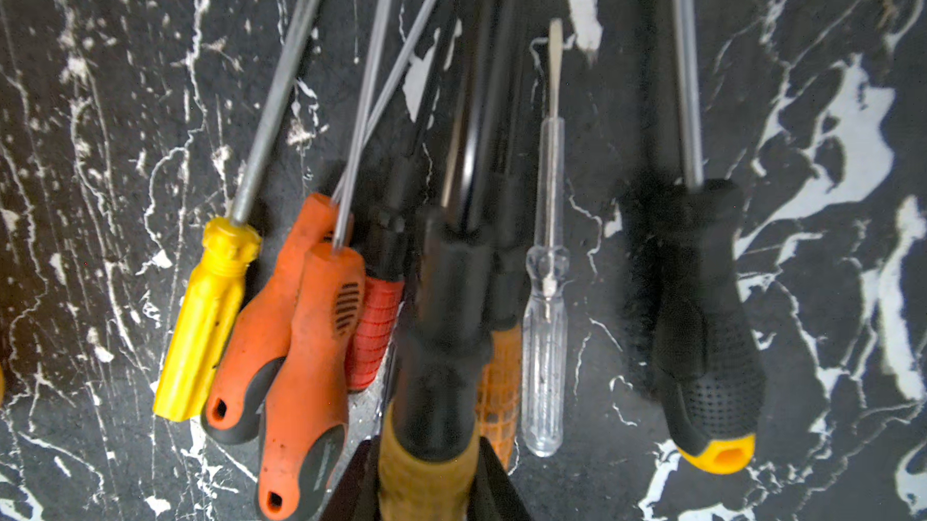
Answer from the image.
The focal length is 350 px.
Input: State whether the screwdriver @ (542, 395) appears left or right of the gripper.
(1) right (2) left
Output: (1)
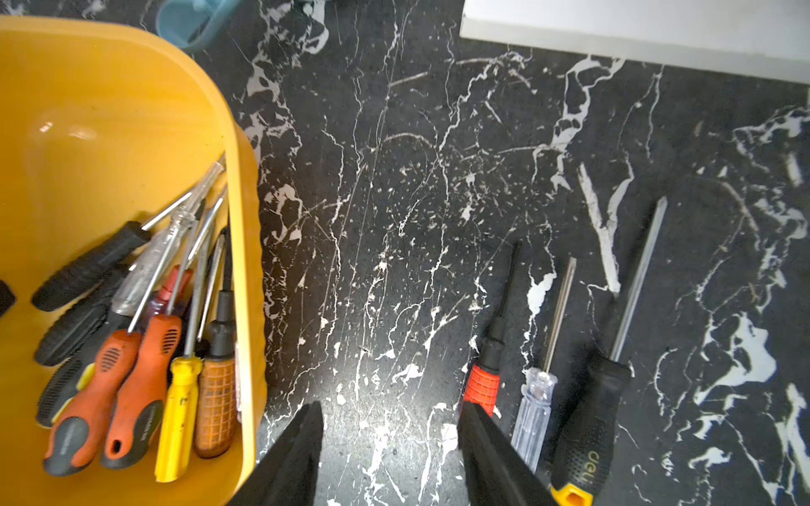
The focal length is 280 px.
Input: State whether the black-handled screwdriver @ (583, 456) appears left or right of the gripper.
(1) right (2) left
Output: (1)
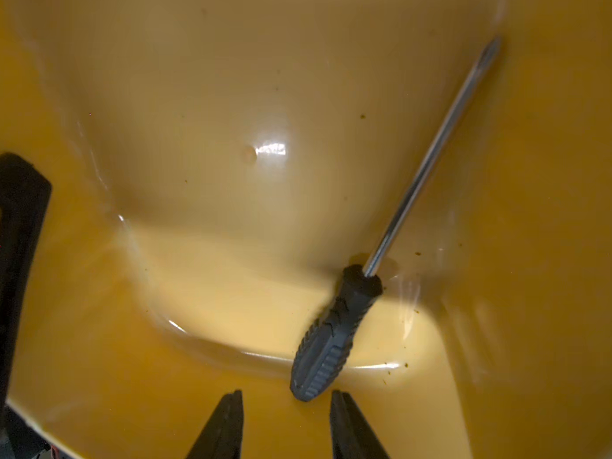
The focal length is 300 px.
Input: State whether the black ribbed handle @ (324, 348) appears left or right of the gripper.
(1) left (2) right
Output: (2)
